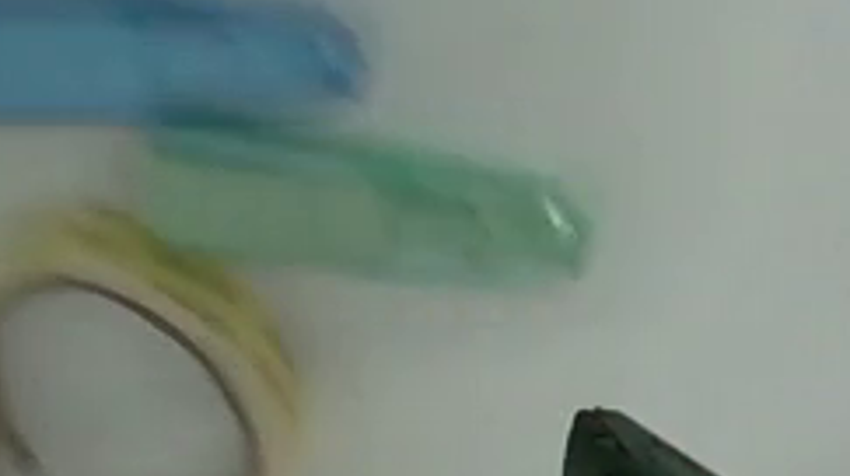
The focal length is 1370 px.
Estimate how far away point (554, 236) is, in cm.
25.6
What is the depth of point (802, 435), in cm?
27.5
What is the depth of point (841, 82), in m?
0.230
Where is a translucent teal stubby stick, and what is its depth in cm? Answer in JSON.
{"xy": [246, 194], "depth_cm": 25.6}
